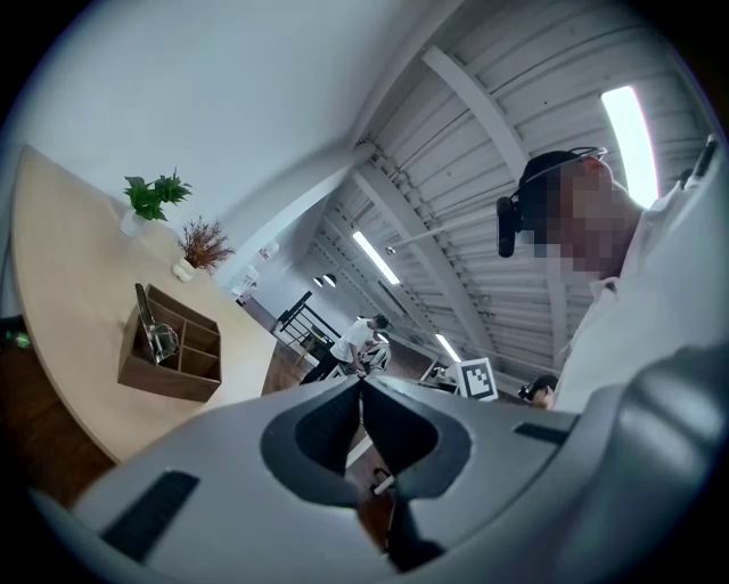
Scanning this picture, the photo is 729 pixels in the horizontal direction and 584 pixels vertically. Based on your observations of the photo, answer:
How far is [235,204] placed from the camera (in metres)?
1.10

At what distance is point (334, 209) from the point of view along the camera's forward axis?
3437 millimetres

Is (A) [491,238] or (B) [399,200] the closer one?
(A) [491,238]

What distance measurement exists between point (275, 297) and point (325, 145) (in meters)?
3.37

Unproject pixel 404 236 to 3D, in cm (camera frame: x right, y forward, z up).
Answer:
(54.2, 221.0, 72.7)

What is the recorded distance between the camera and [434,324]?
14.708 feet

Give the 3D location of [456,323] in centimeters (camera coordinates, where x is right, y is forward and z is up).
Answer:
(209.6, 362.7, -74.0)

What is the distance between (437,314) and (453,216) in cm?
268.6

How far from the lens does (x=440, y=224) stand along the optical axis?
2.07 metres

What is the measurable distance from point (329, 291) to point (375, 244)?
5.294 ft

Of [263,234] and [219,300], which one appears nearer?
[219,300]

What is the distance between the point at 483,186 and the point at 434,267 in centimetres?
122.2

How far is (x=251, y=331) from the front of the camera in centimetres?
76.2

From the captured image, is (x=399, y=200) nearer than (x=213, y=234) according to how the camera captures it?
No

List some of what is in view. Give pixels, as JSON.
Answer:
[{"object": "box", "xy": [173, 380]}, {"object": "utensil", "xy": [155, 331]}]

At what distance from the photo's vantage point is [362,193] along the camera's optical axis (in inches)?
101.98

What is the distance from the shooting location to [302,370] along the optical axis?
8.897 feet

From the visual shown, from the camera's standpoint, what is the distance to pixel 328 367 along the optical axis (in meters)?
1.93
